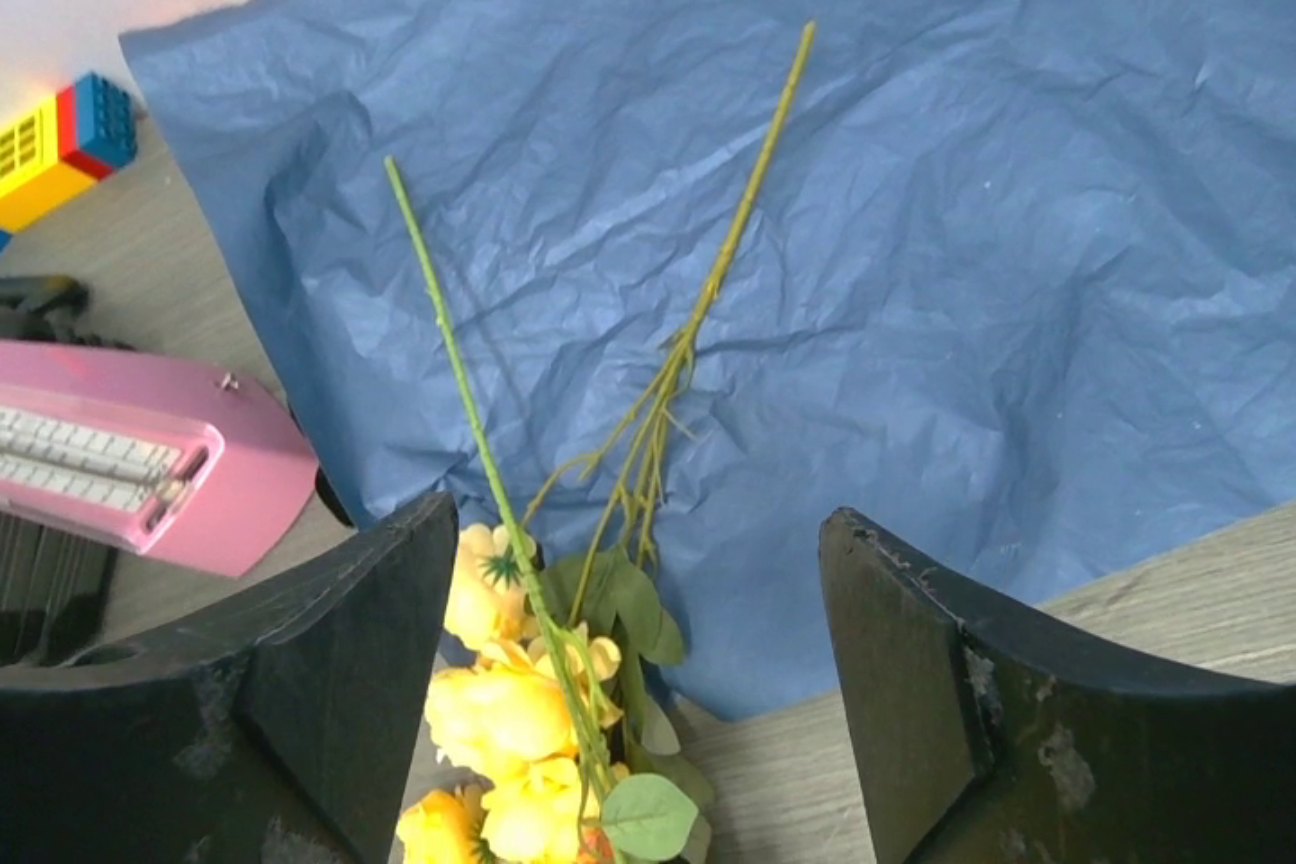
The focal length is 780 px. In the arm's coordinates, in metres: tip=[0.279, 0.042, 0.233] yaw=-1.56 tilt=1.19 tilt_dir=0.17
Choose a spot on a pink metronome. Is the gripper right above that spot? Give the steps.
Pink metronome: at (137, 449)
Where the gripper would land: (823, 595)
Gap right in the picture ≈ -0.322 m
Gap up in the picture ≈ 0.075 m
Picture right, in the arm's axes = (cos(yaw), sin(yaw)) = (cos(-1.56), sin(-1.56)) = (0.011, -1.000)
Picture up, in the arm's axes = (-sin(yaw), cos(yaw)) = (1.000, 0.011)
Move = gap right × picture right + gap up × picture up = -0.322 × (0.011, -1.000) + 0.075 × (1.000, 0.011) = (0.071, 0.323) m
Target = tip + move = (0.279, 0.042) + (0.071, 0.323) = (0.350, 0.365) m
Length of the move = √(0.071² + 0.323²) = 0.331 m
Lined up (within 0.02 m)? 0.331 ≥ 0.02, so no
